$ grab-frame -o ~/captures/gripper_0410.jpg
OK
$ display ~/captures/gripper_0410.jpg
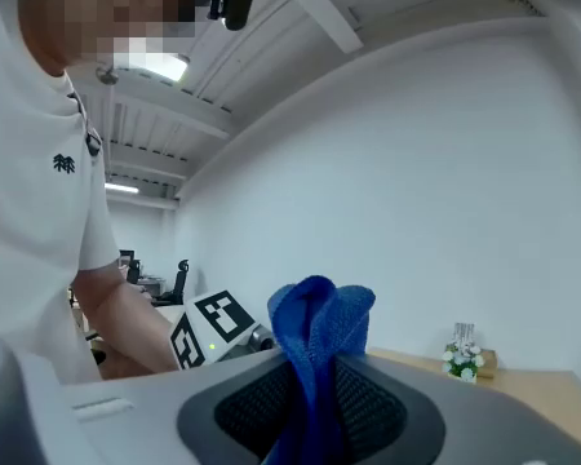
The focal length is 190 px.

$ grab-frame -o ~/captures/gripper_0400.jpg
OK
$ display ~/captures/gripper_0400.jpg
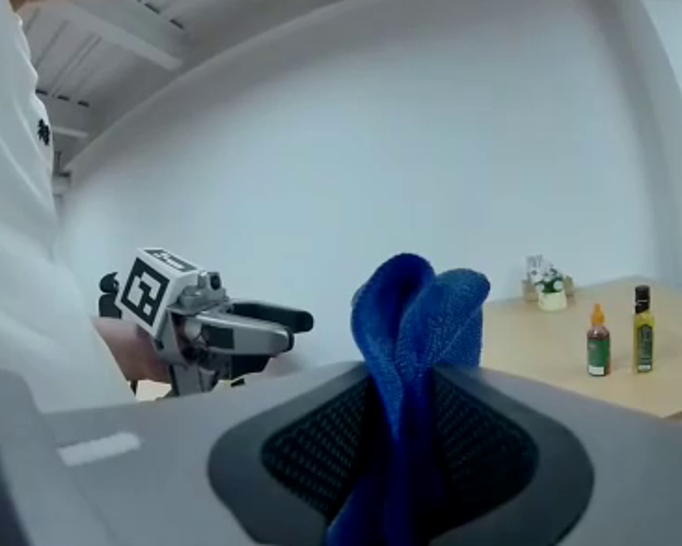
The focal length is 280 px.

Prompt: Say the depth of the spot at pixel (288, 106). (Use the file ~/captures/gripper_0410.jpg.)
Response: 1.62 metres

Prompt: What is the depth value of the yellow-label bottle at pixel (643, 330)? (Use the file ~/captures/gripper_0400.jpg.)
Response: 0.39 metres

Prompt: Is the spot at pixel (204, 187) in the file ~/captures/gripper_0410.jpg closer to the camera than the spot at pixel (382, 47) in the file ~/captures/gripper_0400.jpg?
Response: Nope

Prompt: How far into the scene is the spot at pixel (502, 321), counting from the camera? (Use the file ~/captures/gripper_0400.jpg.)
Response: 0.98 metres

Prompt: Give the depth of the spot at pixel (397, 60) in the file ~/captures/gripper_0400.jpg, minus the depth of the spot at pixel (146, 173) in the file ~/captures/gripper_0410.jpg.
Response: -2.19 metres

